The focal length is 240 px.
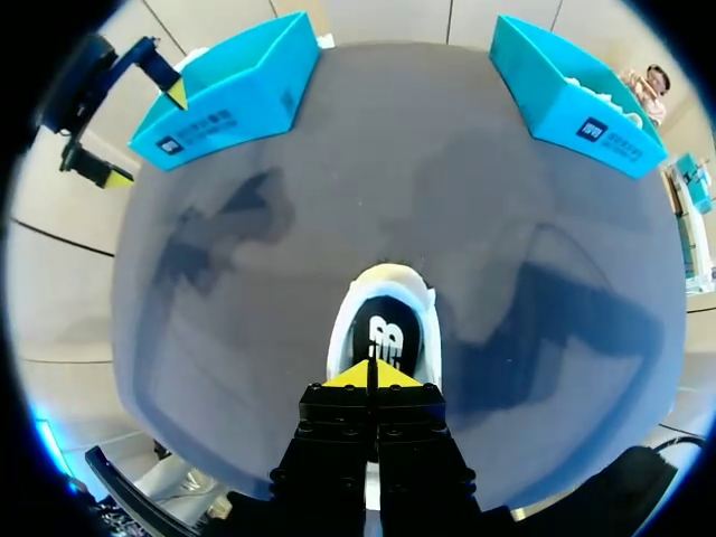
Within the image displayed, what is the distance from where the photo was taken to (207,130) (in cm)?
27.2

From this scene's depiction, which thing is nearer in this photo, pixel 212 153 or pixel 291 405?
pixel 291 405

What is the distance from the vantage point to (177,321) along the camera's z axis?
0.29 m

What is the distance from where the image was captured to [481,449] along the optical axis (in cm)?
22.3

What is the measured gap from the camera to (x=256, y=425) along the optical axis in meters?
0.25

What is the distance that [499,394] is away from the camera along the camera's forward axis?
234 millimetres

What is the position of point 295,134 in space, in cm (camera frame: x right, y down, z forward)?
(-12.6, -22.7, 31.7)

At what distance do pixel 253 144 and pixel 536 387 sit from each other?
1.876 ft

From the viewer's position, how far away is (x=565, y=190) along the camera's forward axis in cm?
26.3

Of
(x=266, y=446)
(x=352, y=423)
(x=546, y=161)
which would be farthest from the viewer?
(x=546, y=161)

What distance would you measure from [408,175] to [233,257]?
26.8 centimetres

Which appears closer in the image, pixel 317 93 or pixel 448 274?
pixel 448 274

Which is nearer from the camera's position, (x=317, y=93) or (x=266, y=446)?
(x=266, y=446)

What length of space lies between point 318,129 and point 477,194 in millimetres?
258

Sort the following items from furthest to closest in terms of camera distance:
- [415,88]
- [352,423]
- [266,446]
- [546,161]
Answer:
1. [415,88]
2. [546,161]
3. [266,446]
4. [352,423]

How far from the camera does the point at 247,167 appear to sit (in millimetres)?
317

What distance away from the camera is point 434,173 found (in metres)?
0.28

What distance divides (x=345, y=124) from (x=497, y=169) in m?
0.24

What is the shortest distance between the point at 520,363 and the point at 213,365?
0.42 m

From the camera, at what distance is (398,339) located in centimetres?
18.0

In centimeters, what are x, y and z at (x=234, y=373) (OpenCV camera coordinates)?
(-19.6, 13.7, 26.8)

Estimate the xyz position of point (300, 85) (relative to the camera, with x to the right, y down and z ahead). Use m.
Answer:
(-0.134, -0.347, 0.312)

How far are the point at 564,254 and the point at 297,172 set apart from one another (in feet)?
1.31
